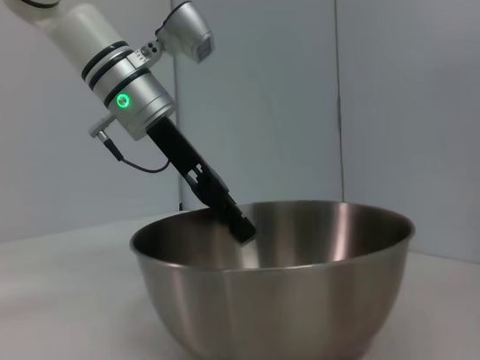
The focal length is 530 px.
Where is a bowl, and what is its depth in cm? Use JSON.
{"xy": [309, 291], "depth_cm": 32.6}
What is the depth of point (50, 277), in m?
0.639
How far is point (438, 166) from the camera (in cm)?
62.8
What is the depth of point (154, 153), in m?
1.002
